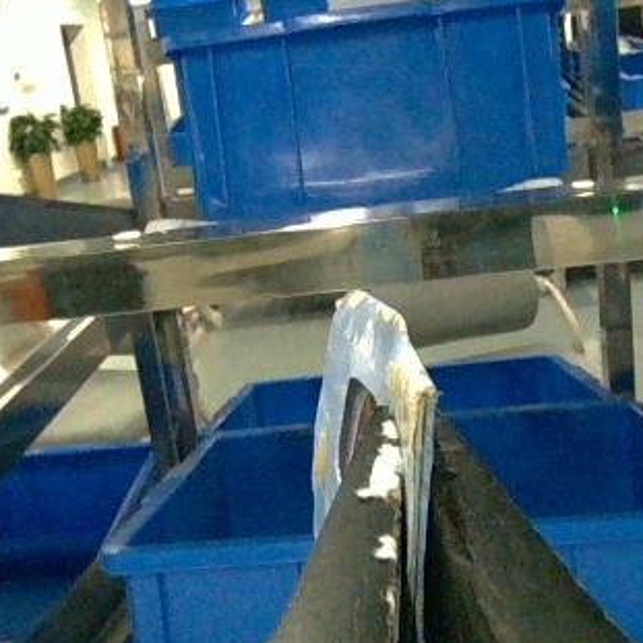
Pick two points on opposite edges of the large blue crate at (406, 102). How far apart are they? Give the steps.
Physical size: about 32.2 cm
Edge pixels: (191, 130), (558, 83)
Size in the image = sqrt((558 - 191)^2 + (130 - 83)^2) = 370 px
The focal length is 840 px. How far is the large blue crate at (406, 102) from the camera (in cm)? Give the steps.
Distance = focal length * physical size / size in the image = 840 * 32.2 / 370 = 73.1 cm
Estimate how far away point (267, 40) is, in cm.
72.5
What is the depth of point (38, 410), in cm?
85.1
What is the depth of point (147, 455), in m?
1.349
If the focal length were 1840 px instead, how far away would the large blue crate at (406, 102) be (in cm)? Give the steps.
Distance = focal length * physical size / size in the image = 1840 * 32.2 / 370 = 160.1 cm
